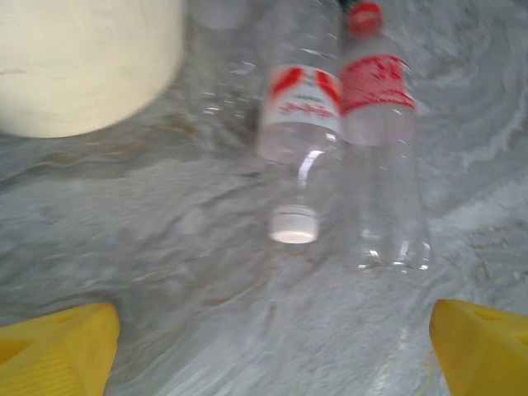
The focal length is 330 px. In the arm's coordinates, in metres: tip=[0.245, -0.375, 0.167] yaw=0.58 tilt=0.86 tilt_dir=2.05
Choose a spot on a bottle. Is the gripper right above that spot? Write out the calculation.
Bottle: pixel (299, 121)
Where the gripper would land: (249, 331)
Error right in the picture ≈ 0.029 m
Error up in the picture ≈ 0.129 m
Picture right, in the arm's axes = (cos(yaw), sin(yaw)) = (cos(0.58), sin(0.58)) = (0.836, 0.548)
Picture up, in the arm's axes = (-sin(yaw), cos(yaw)) = (-0.548, 0.836)
Move = error right × picture right + error up × picture up = 0.029 × (0.836, 0.548) + 0.129 × (-0.548, 0.836) = (-0.046, 0.124) m
Goal = tip + move = (0.245, -0.375) + (-0.046, 0.124) = (0.199, -0.251) m
Length of the move = √((-0.046)² + 0.124²) = 0.132 m
Lined up (within 0.02 m)? 0.132 ≥ 0.02, so no
